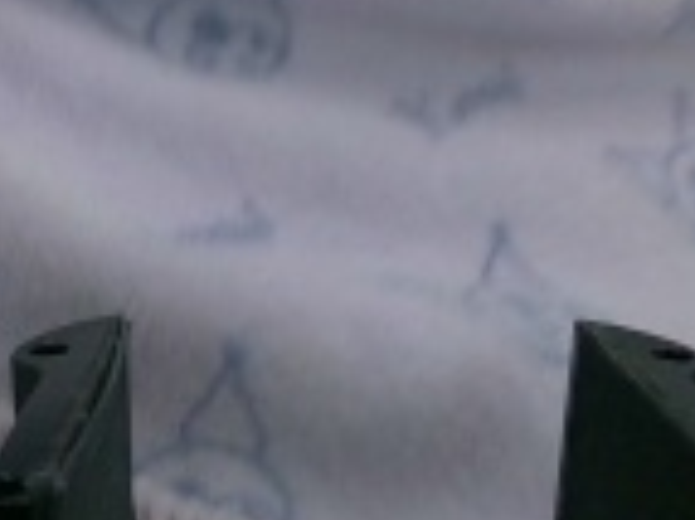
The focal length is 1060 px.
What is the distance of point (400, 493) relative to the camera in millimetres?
108

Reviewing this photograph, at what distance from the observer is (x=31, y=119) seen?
119 mm

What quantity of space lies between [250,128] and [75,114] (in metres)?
0.023

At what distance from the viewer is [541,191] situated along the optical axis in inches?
6.36

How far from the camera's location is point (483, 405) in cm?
11.5

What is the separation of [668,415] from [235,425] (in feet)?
0.138

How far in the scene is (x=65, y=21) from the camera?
0.134m

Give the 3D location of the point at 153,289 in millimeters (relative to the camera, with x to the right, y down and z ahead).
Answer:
(-20, 3, 108)

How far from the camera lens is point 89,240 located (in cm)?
10.8

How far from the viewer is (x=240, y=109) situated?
0.455 ft

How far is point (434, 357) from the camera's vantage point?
0.115m

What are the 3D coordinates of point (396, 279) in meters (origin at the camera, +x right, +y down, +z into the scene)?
(0.005, 0.003, 0.128)

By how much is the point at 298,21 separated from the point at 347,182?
0.030 metres

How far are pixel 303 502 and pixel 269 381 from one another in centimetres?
1.3

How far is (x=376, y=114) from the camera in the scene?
0.502 ft

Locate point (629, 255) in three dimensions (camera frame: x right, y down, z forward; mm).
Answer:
(41, 0, 162)

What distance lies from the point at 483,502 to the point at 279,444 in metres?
0.023

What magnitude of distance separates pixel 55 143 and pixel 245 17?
44 mm
